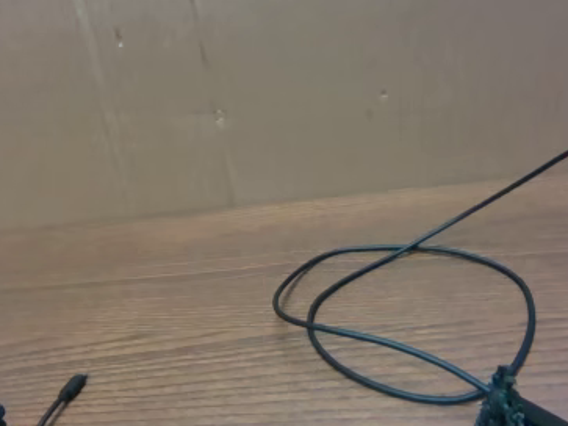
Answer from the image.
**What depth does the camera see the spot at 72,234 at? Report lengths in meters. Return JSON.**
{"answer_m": 0.657}

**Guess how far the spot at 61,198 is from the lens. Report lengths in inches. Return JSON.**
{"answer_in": 26.7}

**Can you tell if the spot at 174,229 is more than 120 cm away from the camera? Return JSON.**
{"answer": false}

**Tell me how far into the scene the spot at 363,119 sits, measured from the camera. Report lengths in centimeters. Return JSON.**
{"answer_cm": 58.8}

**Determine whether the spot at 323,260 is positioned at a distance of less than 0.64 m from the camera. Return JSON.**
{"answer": true}

